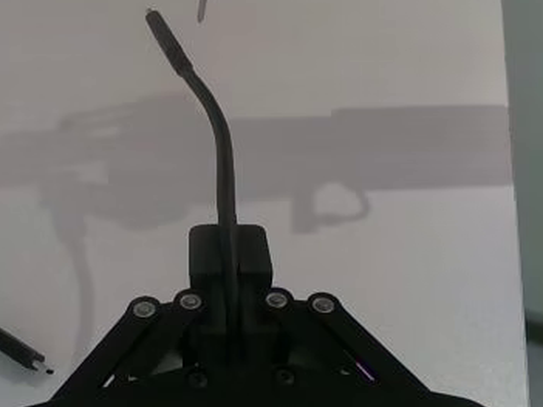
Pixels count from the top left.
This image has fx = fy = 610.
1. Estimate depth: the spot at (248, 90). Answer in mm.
363 millimetres
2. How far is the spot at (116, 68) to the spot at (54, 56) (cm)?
4.5 centimetres
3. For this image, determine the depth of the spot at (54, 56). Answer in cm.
38.1 centimetres
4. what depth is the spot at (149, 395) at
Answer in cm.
11.0 centimetres
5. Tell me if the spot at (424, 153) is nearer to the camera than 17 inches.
Yes
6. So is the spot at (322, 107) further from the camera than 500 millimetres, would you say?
No
